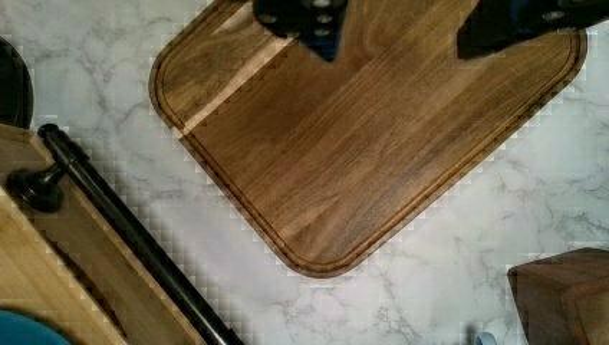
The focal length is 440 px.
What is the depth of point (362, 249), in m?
0.45
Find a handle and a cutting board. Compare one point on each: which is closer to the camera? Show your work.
Handle: pixel (129, 230), depth ≈ 39.2 cm
Cutting board: pixel (359, 157), depth ≈ 45.6 cm
Depths: 39.2 < 45.6
Answer: handle
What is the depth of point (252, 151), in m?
0.47
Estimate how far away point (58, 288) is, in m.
0.35
